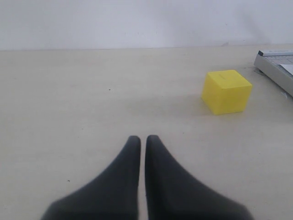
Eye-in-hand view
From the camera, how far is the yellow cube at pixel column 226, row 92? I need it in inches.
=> 15.6 inches
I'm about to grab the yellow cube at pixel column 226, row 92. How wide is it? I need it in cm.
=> 9.2 centimeters
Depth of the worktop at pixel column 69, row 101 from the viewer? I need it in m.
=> 0.444 meters
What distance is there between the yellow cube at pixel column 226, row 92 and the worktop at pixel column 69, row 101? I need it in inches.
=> 11.7 inches
